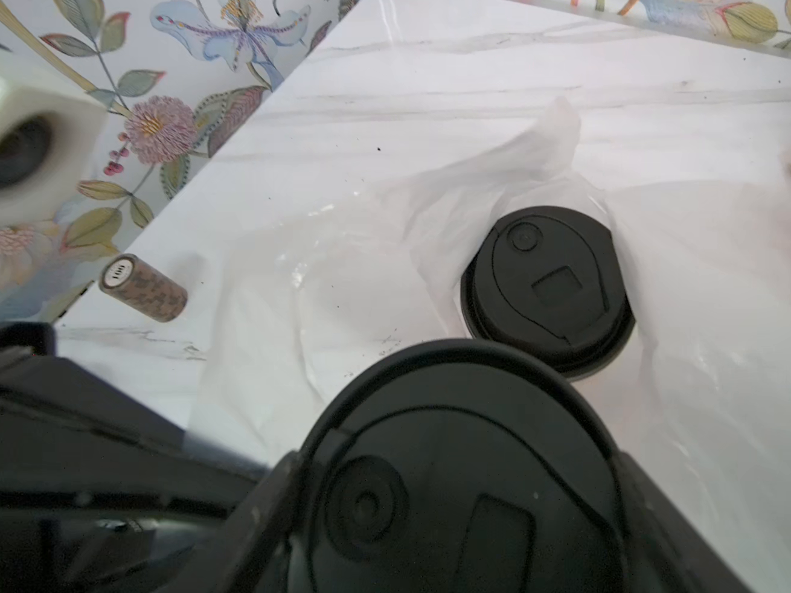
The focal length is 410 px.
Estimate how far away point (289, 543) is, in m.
0.080
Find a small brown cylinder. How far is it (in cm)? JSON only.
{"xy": [131, 280], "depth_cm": 38.1}
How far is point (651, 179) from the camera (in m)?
0.426
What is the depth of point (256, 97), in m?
0.642
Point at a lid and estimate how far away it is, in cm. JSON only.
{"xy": [461, 503], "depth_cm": 8.4}
